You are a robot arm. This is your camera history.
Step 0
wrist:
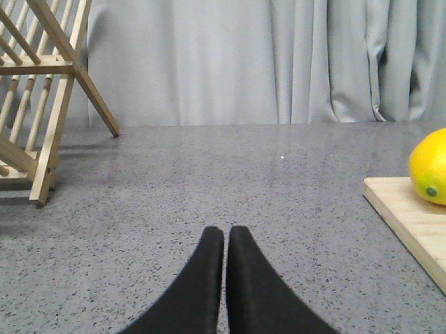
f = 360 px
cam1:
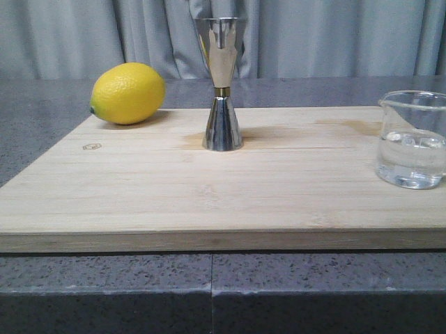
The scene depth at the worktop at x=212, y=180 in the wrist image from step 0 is 0.45 m.
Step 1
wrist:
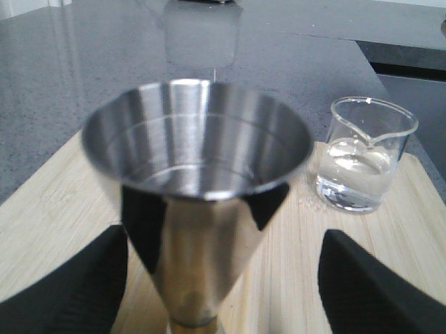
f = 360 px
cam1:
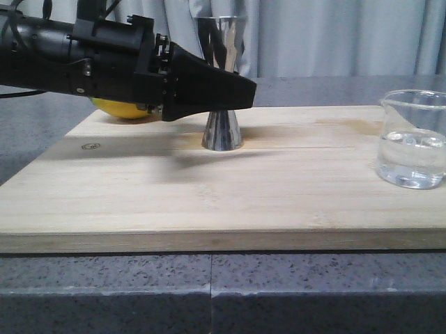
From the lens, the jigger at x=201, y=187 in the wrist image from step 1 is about 0.11 m away.
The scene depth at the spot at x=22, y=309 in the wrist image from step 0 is 0.25 m.
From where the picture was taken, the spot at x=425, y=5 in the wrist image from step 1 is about 1.13 m away.
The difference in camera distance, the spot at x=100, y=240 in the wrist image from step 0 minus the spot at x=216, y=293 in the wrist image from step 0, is 0.25 m.
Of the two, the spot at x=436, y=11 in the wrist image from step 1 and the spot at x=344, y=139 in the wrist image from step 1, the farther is the spot at x=436, y=11 in the wrist image from step 1.
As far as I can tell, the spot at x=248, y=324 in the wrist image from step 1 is 0.16 m from the camera.
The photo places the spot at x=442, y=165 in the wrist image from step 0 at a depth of 0.30 m.
